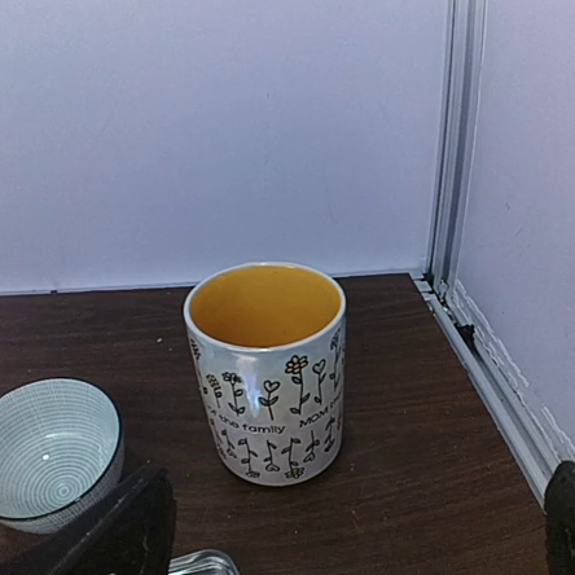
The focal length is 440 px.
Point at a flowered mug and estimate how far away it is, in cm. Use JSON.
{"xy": [264, 323], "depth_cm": 27.4}
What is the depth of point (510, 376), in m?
0.404
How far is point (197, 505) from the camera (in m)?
0.236
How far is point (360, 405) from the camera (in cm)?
32.6
